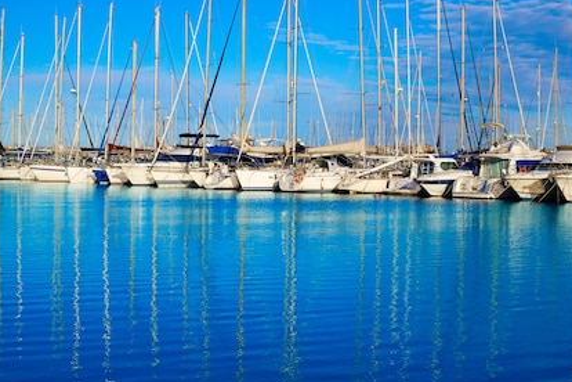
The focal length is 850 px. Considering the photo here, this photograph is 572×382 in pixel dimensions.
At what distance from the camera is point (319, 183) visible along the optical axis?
61716mm

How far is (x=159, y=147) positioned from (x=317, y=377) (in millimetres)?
62975

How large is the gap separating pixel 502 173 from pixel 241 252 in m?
35.0

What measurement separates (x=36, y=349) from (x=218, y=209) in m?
32.9

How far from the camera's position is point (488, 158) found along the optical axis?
5741cm

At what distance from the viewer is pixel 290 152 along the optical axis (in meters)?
65.8

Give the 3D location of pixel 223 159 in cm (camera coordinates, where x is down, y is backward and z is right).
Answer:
(-265, -7261, -533)

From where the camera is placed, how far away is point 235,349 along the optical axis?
12.6 m

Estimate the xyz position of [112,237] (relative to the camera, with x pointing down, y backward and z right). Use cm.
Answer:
(161, -3007, -603)

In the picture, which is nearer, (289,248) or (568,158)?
(289,248)

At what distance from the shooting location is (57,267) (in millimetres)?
21945

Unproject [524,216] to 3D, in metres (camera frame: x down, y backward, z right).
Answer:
(1.28, -41.92, 11.90)

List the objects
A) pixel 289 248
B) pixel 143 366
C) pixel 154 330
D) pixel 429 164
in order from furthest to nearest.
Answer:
pixel 429 164, pixel 289 248, pixel 154 330, pixel 143 366

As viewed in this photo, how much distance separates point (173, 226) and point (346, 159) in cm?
3491

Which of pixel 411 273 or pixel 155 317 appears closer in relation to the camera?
pixel 155 317

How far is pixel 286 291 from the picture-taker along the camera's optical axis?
18.2 meters

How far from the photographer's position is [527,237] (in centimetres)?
3131

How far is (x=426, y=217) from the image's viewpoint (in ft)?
135

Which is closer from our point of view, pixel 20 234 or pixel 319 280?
pixel 319 280

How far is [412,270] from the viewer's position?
21869 mm

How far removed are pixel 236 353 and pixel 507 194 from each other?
44836 mm

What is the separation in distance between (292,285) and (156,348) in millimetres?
6587

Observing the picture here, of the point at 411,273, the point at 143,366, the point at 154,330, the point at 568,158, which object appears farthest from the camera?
the point at 568,158
